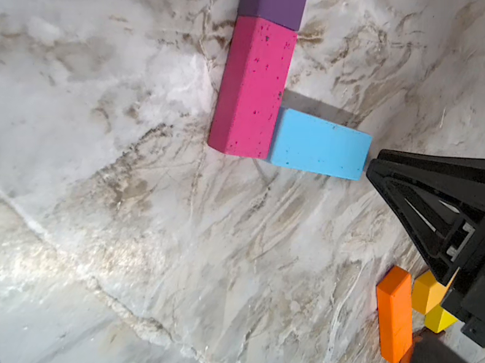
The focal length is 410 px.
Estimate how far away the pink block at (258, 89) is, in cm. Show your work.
Physical size ~ 3.1 cm
Edge pixels: (222, 80), (282, 95)
Size in the image = sqrt((282 - 222)**2 + (95 - 80)**2) = 62 px
Depth = focal length * physical size / size in the image = 410 * 3.1 / 62 = 20.5 cm
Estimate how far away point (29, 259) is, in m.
0.161
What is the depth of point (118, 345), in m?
0.196
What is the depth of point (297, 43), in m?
0.225
